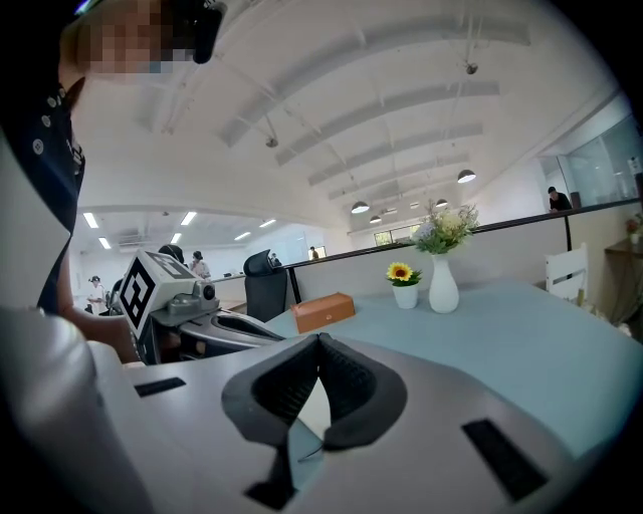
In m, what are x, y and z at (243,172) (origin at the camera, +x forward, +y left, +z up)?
(2.707, 1.629, 1.845)

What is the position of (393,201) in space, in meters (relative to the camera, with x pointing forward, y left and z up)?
(5.315, -2.768, 2.278)

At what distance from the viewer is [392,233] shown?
5.43 meters

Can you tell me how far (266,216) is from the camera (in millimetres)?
3325

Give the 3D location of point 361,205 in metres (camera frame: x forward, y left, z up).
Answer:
(3.960, -1.089, 1.512)

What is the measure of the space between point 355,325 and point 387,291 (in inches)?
13.38

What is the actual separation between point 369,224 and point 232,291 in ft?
17.81

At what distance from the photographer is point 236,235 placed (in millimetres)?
5253

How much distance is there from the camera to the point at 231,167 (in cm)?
245.0

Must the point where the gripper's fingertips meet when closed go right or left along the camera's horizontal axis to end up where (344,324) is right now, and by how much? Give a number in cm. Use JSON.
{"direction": "right", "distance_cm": 9.0}

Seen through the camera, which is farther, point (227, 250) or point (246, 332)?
point (227, 250)

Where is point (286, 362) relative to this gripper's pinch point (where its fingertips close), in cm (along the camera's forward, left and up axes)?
(-3.7, 1.1, -0.1)

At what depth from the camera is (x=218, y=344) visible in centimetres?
10.2

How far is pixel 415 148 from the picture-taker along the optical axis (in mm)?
3020

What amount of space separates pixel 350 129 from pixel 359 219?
3.58 metres

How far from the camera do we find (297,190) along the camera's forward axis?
421.6cm

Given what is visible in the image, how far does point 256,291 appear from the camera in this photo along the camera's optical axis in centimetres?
106.4

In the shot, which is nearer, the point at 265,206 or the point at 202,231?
the point at 265,206

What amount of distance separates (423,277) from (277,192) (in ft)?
12.53

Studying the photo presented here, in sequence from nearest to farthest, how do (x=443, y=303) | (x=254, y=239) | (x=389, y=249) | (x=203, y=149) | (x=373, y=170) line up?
(x=443, y=303), (x=389, y=249), (x=203, y=149), (x=373, y=170), (x=254, y=239)

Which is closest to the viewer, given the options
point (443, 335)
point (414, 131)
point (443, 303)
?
point (443, 335)

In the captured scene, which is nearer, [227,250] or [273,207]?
[273,207]

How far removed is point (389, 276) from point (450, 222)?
0.28m

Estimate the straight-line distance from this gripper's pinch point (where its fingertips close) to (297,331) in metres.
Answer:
0.50

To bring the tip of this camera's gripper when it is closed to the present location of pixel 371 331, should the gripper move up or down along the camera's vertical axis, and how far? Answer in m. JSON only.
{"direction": "down", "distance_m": 0.174}

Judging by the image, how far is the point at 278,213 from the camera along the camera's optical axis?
3.62 m

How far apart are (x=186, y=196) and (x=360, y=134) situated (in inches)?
143.28
